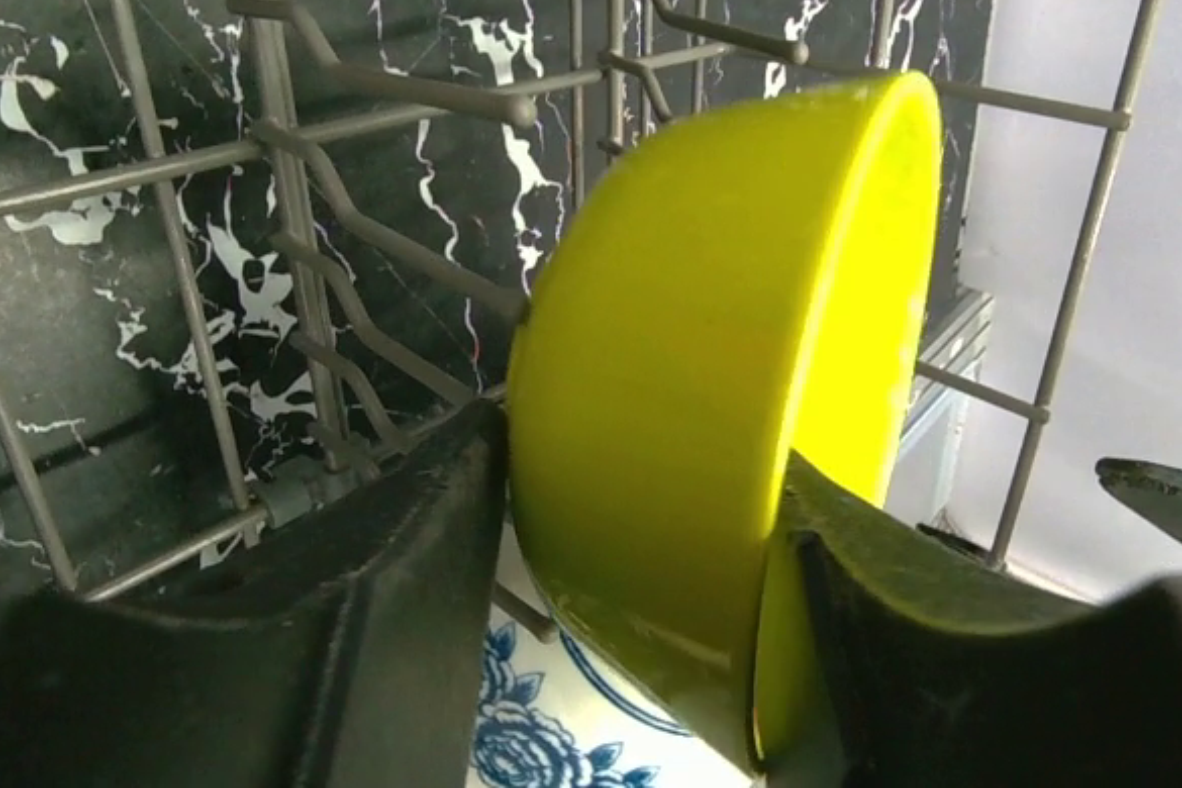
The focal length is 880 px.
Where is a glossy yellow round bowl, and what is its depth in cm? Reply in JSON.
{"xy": [720, 328], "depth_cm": 10.3}
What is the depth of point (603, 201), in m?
0.119
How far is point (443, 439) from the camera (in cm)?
12.0
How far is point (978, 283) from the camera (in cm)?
73.3
